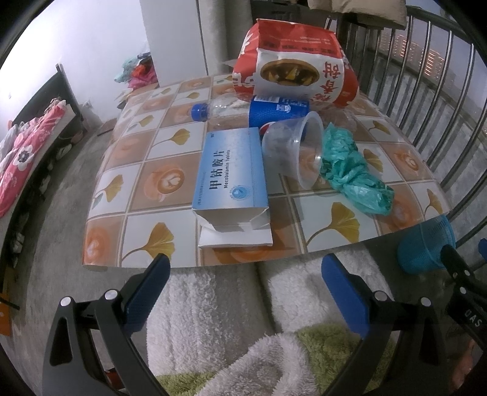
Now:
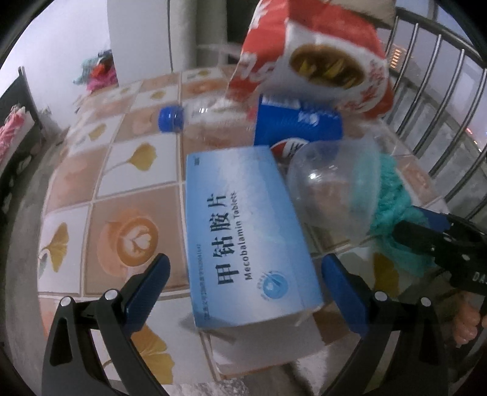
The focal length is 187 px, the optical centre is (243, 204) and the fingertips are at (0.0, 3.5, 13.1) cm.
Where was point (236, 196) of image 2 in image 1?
[230, 151]
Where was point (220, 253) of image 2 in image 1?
[214, 176]
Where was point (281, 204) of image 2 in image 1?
[255, 156]
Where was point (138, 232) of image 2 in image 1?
[172, 176]
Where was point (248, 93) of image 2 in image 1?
[250, 94]
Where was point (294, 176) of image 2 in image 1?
[265, 141]
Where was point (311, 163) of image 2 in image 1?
[274, 133]
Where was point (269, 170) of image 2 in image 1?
[254, 139]
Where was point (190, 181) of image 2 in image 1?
[206, 145]
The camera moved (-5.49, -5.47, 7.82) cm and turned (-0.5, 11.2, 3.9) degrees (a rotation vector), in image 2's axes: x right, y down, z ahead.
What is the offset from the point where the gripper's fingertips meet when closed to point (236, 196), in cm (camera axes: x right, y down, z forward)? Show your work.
Match in image 1: (230, 151)
Lens distortion: small
Corrected for the turn = (230, 151) rotated by (0.5, -11.2, -3.9) degrees = (188, 150)
Disparity in x = 188 - 236 = -48 px
Pixels from centre = 188 - 243 = -55 px
Depth = (focal length · move right - pixels from centre · move ahead) / disparity = (187 · (-5.49) - (-55) · 7.82) / (-48) = (-1026.63 - (-430.1)) / (-48) = -596.53 / (-48) = 12.4 cm
Right of the camera = (x - centre x) · depth / focal length = (236 - 243) · 12.4 / 187 = -0.5 cm
Down from the camera = (y - centre y) · depth / focal length = (196 - 204) · 12.4 / 187 = -0.5 cm
From the fingertips = (right, down, depth) - fingertips = (-0.5, -0.5, 12.4) - (0.0, 3.5, 13.1) = (-0.5, -4.0, -0.7) cm
Between the fingers? no
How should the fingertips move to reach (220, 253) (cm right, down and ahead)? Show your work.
Match in image 1: (214, 176)
Lens distortion: small
Corrected for the turn = (214, 176) rotated by (0.5, -11.2, -3.9) degrees = (173, 176)
Disparity in y = 176 - 253 = -77 px
Pixels from centre = 176 - 204 = -28 px
Depth = (focal length · move down - pixels from centre · move ahead) / disparity = (187 · (-5.47) - (-28) · 7.82) / (-77) = (-1022.89 - (-218.96)) / (-77) = -803.93 / (-77) = 10.4 cm
Right of the camera = (x - centre x) · depth / focal length = (220 - 243) · 10.4 / 187 = -1.3 cm
Down from the camera = (y - centre y) · depth / focal length = (253 - 204) · 10.4 / 187 = 2.7 cm
From the fingertips = (right, down, depth) - fingertips = (-1.3, 2.7, 10.4) - (0.0, 3.5, 13.1) = (-1.3, -0.8, -2.7) cm
Between the fingers? maybe
